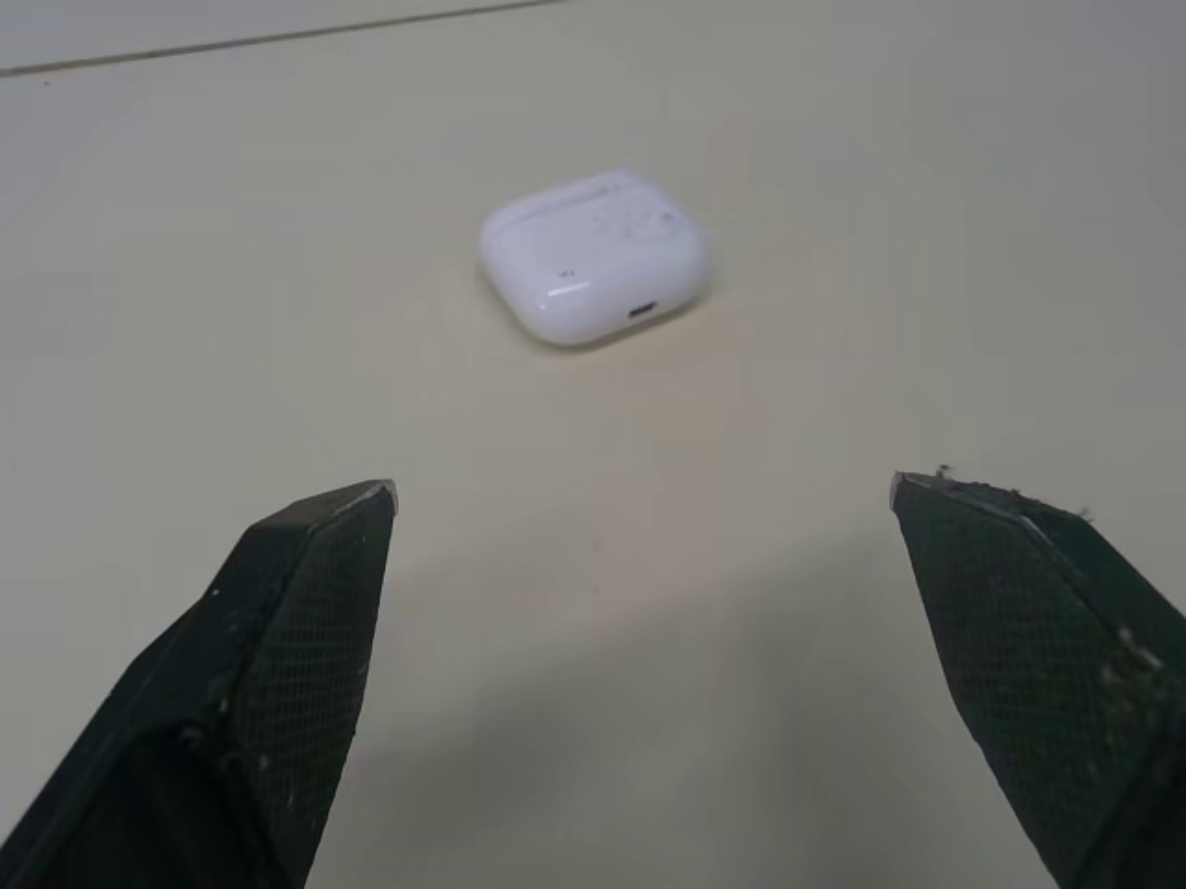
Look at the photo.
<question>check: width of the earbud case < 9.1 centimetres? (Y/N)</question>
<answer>Y.</answer>
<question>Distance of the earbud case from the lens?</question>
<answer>Approx. 15.7 centimetres.</answer>
